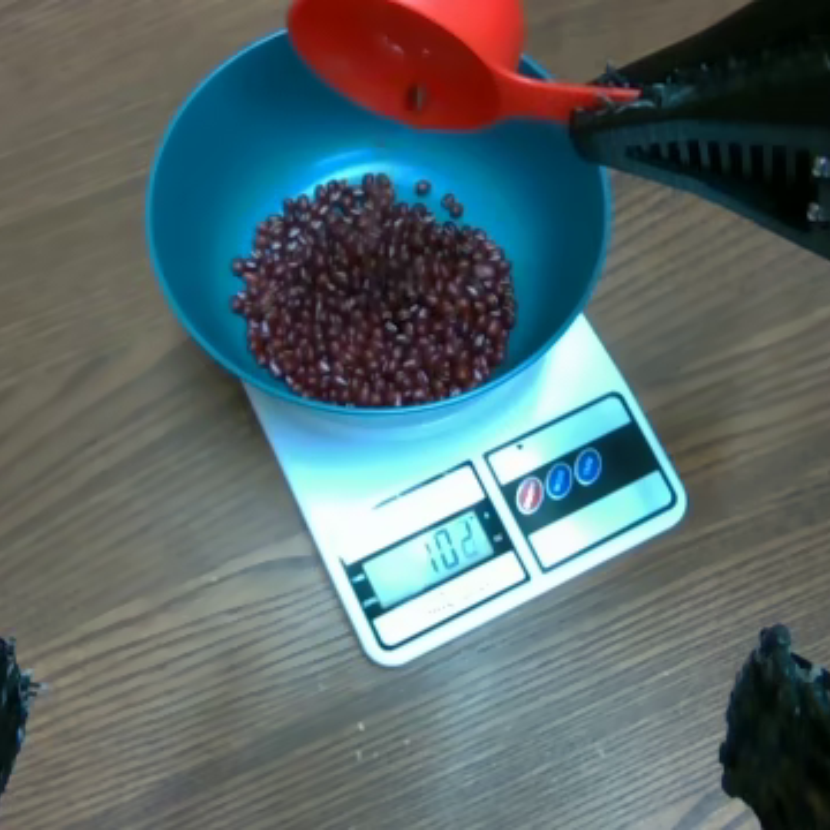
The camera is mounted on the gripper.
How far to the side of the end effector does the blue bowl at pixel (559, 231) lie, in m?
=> Right by 0.07 meters
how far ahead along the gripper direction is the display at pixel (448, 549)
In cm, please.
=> 19 centimeters
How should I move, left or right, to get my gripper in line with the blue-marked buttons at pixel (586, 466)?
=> Right
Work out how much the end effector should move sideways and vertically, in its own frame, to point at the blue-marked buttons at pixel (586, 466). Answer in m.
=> Right by 0.09 meters; down by 0.09 meters
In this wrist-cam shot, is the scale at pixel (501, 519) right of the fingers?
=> Yes
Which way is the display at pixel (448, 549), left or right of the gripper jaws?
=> Right
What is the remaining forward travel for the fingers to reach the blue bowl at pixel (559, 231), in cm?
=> 24 centimeters
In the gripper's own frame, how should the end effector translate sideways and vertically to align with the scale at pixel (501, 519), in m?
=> Right by 0.05 meters; down by 0.11 meters
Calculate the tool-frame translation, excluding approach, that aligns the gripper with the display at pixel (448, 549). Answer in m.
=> Right by 0.03 meters; down by 0.12 meters
